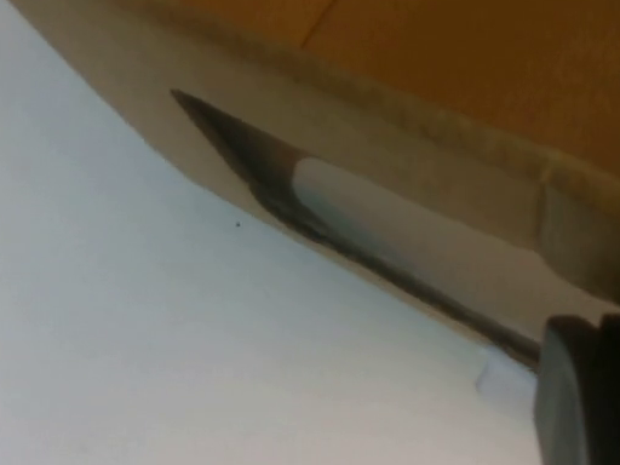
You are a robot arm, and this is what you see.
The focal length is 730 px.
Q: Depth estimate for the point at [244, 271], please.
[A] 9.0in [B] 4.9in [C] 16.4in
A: C
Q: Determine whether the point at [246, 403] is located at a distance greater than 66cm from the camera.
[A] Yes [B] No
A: B
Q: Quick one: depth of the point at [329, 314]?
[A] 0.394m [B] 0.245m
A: A
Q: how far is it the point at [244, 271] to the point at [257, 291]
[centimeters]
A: 1.5cm
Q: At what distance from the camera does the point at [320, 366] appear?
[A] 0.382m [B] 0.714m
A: A
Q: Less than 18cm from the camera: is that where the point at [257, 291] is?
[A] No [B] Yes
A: A
